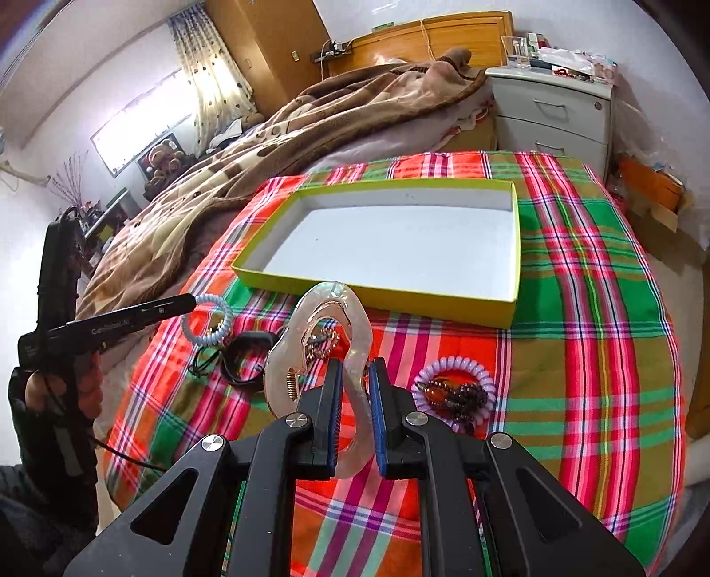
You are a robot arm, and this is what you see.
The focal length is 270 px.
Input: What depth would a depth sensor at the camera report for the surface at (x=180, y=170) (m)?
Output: Around 1.679 metres
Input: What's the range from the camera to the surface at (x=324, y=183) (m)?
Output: Around 0.410 metres
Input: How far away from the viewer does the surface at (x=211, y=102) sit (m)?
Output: Around 1.776 metres
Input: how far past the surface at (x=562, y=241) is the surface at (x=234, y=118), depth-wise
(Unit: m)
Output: Around 1.797 metres
